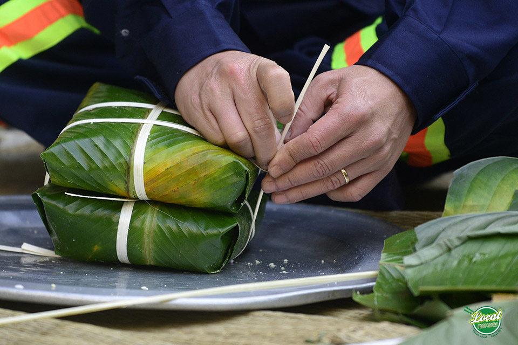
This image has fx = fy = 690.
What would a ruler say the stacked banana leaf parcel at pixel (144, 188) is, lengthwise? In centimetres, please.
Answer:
19.2 cm
